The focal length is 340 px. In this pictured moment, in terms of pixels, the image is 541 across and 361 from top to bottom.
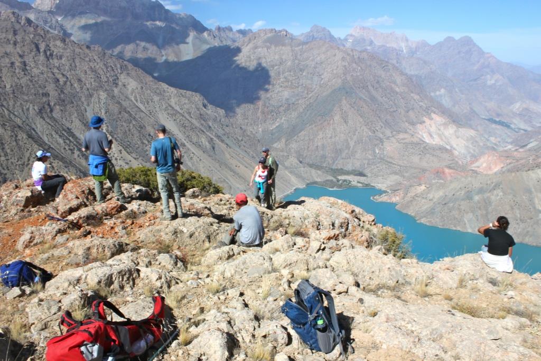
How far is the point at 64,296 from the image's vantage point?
4.78m

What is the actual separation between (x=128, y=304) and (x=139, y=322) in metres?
1.12

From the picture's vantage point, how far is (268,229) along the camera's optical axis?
915 centimetres

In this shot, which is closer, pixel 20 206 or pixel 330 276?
pixel 330 276

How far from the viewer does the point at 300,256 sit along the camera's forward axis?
6438 mm

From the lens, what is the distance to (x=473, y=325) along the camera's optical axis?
4797mm

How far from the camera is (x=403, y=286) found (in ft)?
20.3

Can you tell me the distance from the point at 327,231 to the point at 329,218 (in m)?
1.81

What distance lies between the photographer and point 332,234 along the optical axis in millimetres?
8336

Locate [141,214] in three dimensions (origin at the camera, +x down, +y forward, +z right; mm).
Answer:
(847, 8617, -3221)

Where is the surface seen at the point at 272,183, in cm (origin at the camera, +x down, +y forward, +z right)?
(8, 1026, 7)

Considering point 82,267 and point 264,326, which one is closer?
point 264,326

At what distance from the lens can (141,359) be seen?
12.3ft

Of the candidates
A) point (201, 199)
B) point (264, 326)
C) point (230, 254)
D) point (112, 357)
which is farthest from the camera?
point (201, 199)

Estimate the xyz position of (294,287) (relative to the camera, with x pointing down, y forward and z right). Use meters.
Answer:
(1.74, 5.60, 0.38)

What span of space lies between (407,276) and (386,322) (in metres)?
1.90

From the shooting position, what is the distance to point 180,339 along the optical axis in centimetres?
402

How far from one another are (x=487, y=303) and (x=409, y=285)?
1214 mm

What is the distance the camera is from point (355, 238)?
9.59 meters

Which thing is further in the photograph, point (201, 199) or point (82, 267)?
point (201, 199)

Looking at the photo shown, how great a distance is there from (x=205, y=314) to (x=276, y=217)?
5.37 meters

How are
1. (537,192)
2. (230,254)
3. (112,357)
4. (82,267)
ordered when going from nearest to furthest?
(112,357) → (82,267) → (230,254) → (537,192)

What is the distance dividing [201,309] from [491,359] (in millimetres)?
3719
